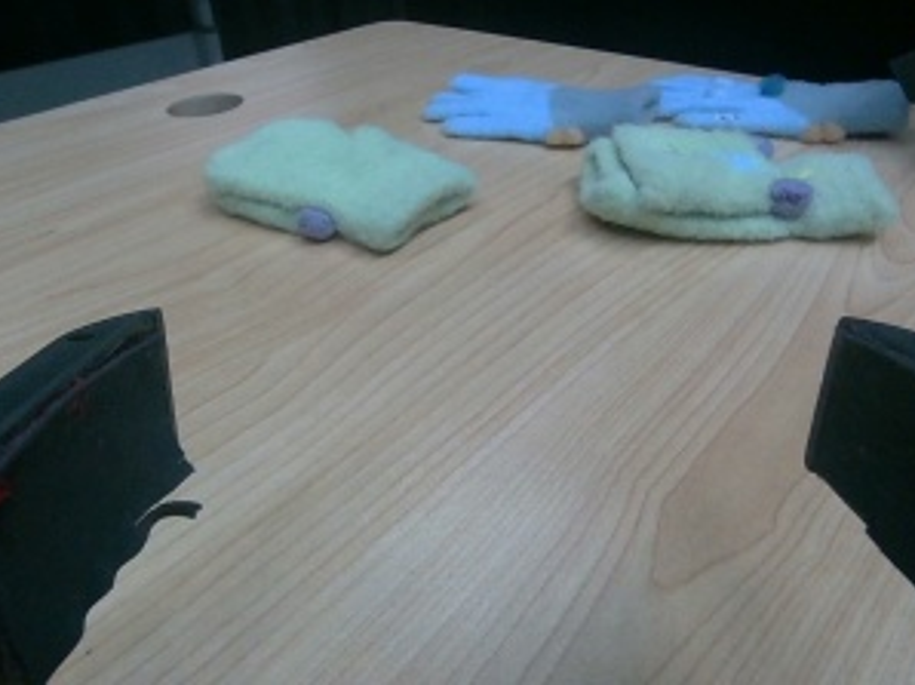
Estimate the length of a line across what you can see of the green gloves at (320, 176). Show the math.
Real size ≈ 11.3 cm
Edge pixels: (215, 152), (457, 208)
Size in the image = √((457 − 215)² + (208 − 152)²) = 248 px
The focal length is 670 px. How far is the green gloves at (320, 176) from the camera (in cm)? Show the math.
Distance from the camera = focal length × real size / size in the image = 670 × 11.3 / 248 = 30.5 cm
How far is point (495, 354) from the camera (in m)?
0.209
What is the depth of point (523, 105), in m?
0.372
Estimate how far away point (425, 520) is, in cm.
15.9
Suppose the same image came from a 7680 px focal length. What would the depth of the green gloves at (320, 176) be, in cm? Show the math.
Distance from the camera = focal length × real size / size in the image = 7680 × 11.3 / 248 = 349.9 cm
